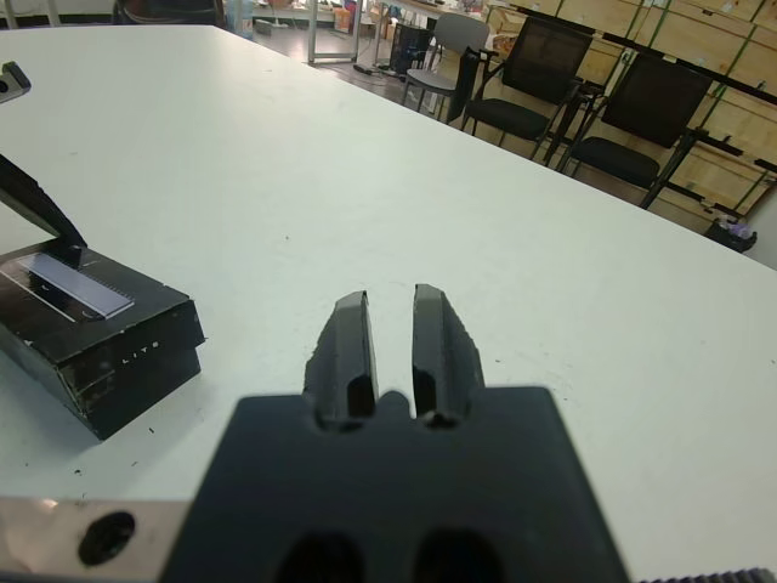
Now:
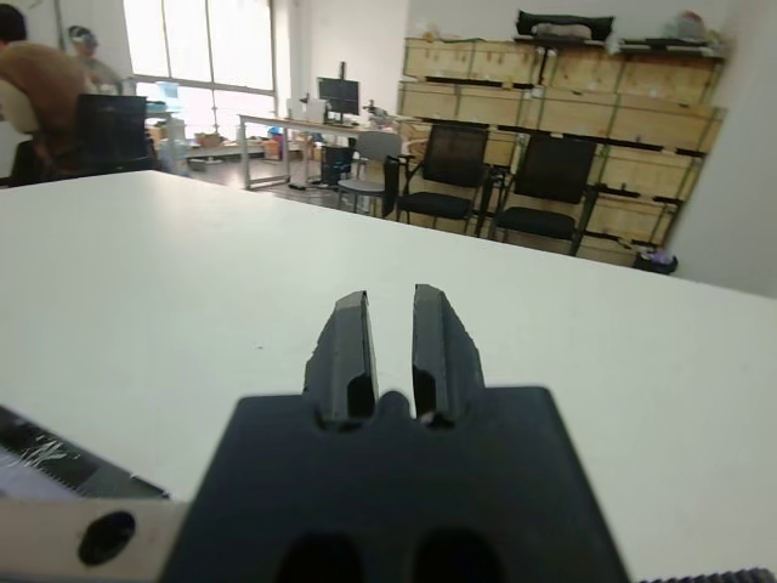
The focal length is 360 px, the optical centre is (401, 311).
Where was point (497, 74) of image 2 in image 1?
out of view
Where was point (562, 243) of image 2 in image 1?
[637, 191]
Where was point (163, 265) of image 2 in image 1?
[214, 134]
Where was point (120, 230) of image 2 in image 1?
[178, 89]
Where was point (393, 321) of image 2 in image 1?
[426, 236]
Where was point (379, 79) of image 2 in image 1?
out of view
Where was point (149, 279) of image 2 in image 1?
[201, 147]
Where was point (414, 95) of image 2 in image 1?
out of view
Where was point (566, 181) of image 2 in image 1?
[664, 118]
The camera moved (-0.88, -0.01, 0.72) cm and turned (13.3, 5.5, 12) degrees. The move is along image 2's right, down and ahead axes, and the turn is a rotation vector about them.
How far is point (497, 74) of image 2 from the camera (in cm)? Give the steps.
Same point in image 1: out of view, so can't triangulate
Estimated depth ≈ 240.3 cm
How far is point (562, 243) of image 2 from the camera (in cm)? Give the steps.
Same point in image 1: (637, 191)
Lens distortion: small
With the camera's turn undone = (637, 191) rotated by (-13.3, -5.5, -12) degrees = (561, 244)
Parallax in x = 561 - 562 = -1 px, too small to triangulate
Estimated depth ≈ 244.3 cm
